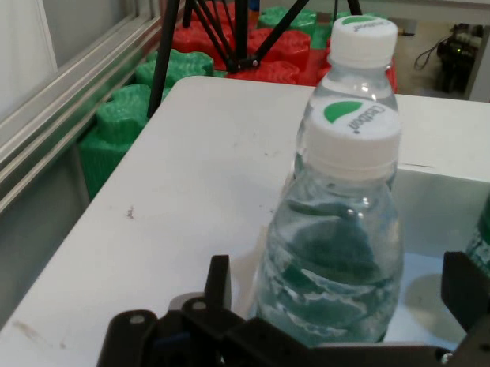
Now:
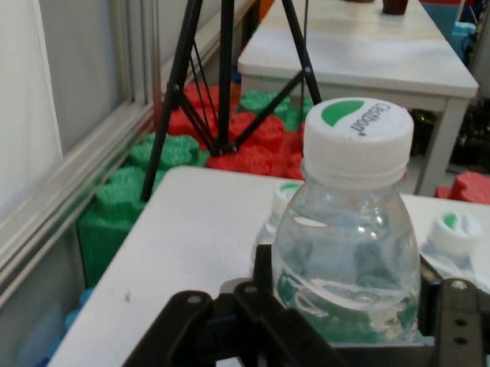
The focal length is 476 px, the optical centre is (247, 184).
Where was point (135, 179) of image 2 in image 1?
[141, 96]
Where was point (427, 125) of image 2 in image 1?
[465, 56]
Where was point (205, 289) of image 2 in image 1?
[225, 205]
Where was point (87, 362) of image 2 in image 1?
[77, 287]
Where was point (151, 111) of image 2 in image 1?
[158, 26]
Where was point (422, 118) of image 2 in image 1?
[458, 50]
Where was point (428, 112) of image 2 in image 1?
[465, 41]
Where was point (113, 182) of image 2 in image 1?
[116, 100]
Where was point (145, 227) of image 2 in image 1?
[150, 139]
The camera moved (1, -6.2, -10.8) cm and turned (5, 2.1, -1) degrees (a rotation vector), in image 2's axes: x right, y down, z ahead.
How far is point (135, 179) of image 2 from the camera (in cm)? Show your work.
Match in image 1: (141, 96)
Lens distortion: small
With the camera's turn undone = (141, 96) rotated by (-5, -2.1, 1) degrees = (125, 136)
Disparity in y = 136 - 179 = -43 px
Pixels from centre = 136 - 184 = -48 px
Depth = (focal length × move down - pixels from centre × move ahead) / disparity = (476 × (-6.2) - (-48) × (-10.8)) / (-43) = (-2951.2 - 518.4) / (-43) = -3469.6 / (-43) = 80.7 cm
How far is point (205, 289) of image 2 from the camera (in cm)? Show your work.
Match in image 1: (225, 205)
Lens distortion: small
With the camera's turn undone = (225, 205) rotated by (-5, -2.1, 1) degrees = (206, 246)
Disparity in y = 246 - 289 = -43 px
Pixels from centre = 246 - 184 = 62 px
Depth = (focal length × move down - pixels from centre × move ahead) / disparity = (476 × (-6.2) - 62 × (-10.8)) / (-43) = (-2951.2 - (-669.6)) / (-43) = -2281.6 / (-43) = 53.1 cm
